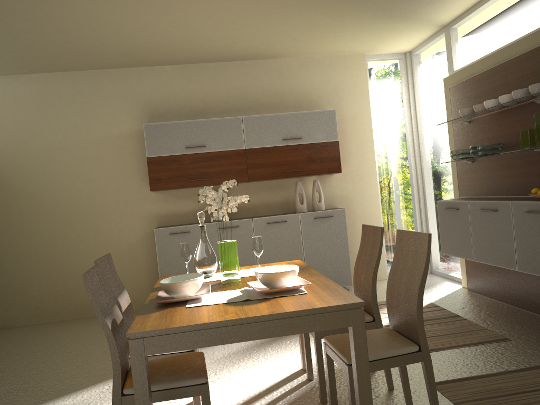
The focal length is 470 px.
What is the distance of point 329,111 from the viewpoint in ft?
18.8

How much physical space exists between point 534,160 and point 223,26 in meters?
3.12

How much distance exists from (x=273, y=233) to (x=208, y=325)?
3.74 meters

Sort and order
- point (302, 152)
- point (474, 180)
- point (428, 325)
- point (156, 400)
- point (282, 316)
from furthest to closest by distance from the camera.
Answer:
point (302, 152) > point (474, 180) > point (428, 325) > point (156, 400) > point (282, 316)

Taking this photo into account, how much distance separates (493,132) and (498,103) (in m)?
0.43

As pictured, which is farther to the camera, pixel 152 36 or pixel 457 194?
pixel 457 194

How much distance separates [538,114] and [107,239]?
4701 mm

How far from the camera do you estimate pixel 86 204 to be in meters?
5.68

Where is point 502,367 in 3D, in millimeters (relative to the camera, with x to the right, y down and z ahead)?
(1527, 1086, 3078)

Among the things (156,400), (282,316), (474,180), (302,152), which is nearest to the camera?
(282,316)

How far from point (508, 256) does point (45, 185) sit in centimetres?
503

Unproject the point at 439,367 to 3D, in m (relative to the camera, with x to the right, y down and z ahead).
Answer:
(1.15, 1.12, 3.18)

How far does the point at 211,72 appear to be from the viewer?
5.88m

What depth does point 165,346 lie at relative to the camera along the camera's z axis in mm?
1908

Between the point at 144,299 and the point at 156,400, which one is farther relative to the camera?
the point at 144,299

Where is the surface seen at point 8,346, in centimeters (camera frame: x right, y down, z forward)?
(-267, 147, 479)

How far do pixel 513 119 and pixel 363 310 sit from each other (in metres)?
3.02

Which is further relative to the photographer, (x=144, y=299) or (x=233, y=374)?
(x=144, y=299)

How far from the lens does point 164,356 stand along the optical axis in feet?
8.73

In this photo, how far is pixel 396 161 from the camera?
633cm

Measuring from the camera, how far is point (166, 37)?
4.83m

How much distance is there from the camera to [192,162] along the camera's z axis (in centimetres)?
551

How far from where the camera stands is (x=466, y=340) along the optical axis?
11.9ft
